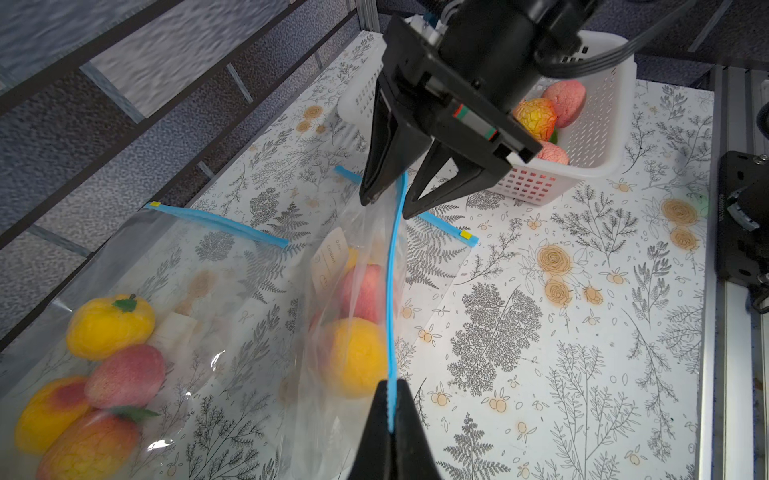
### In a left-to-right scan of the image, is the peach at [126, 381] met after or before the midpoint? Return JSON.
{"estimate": "before"}

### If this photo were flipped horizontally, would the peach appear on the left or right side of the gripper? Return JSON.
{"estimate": "right"}

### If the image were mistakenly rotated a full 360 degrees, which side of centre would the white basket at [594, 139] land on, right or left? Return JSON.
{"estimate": "right"}

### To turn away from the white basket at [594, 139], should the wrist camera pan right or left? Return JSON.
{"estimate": "left"}

